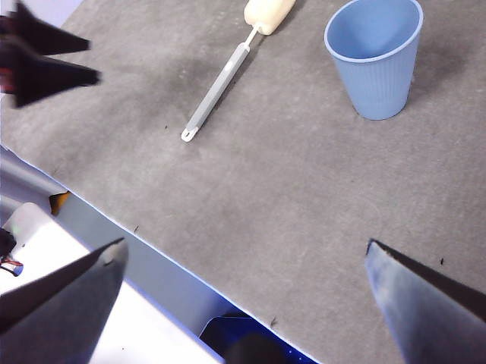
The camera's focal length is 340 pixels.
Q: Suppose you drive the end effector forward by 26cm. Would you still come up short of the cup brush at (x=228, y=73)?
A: yep
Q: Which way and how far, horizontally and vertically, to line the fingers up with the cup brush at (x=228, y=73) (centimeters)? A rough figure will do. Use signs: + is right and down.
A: [-3, -4]
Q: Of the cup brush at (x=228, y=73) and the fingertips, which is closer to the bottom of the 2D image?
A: the fingertips
